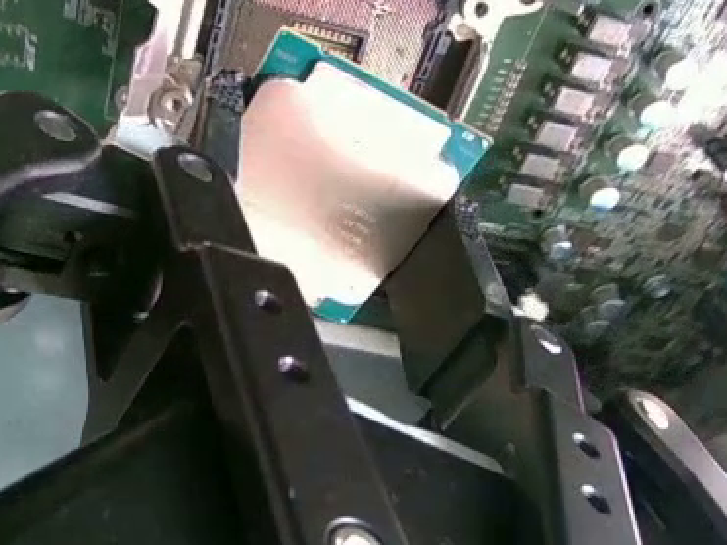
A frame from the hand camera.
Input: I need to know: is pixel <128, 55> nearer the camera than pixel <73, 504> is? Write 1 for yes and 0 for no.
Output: 0
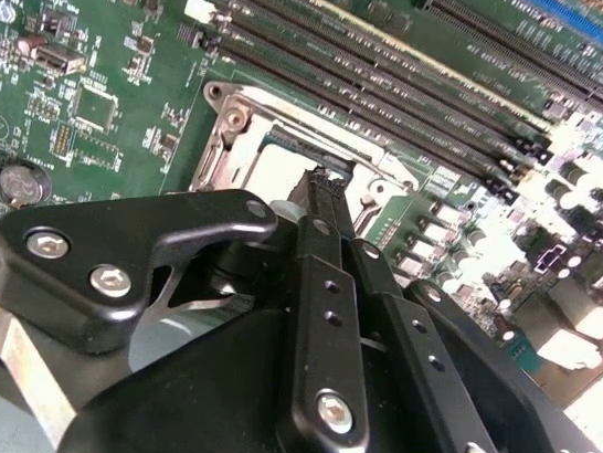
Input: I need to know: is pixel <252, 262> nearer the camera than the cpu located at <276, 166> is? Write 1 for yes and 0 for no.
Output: 1
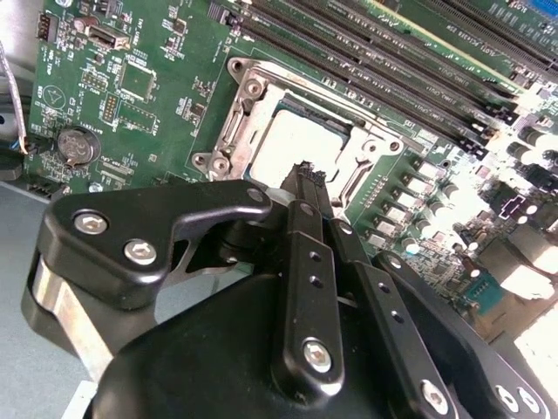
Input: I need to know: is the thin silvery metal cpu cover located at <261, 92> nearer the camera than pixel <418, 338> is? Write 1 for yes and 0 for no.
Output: 0
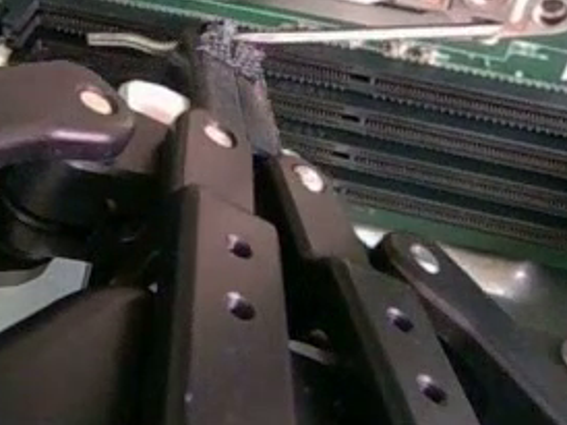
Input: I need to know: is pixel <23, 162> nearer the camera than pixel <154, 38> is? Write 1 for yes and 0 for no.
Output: 1
